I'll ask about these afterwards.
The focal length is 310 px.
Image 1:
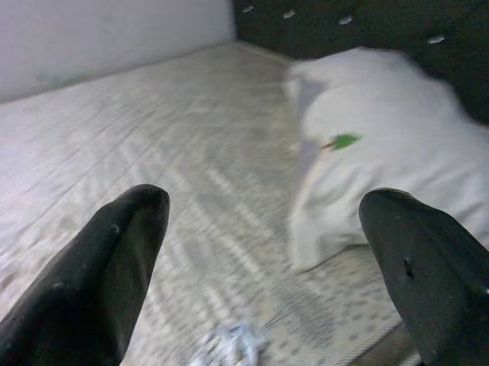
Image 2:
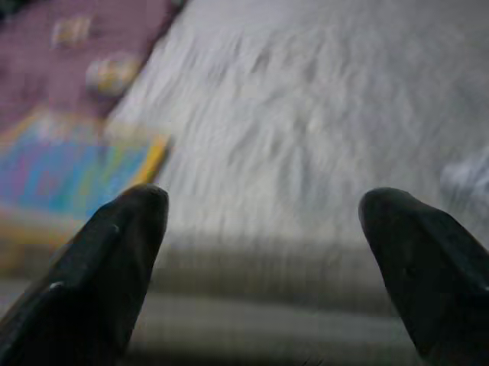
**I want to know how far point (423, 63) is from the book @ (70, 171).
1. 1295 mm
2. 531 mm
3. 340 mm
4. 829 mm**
2

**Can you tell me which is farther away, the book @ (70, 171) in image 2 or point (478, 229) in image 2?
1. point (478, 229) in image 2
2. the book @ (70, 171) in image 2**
2

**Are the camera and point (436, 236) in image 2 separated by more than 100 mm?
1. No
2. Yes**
1

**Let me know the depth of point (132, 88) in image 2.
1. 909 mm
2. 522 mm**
2

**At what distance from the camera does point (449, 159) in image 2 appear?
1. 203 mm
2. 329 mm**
2

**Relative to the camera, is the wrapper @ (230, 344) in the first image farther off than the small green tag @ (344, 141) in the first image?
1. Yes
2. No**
2

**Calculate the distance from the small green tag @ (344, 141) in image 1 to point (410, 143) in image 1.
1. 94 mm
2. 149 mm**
1

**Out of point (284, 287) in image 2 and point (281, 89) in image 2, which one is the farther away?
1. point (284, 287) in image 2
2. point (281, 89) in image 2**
2

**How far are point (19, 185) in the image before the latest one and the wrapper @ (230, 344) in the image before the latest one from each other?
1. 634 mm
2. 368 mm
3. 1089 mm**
1

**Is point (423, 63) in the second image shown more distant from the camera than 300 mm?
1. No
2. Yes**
2

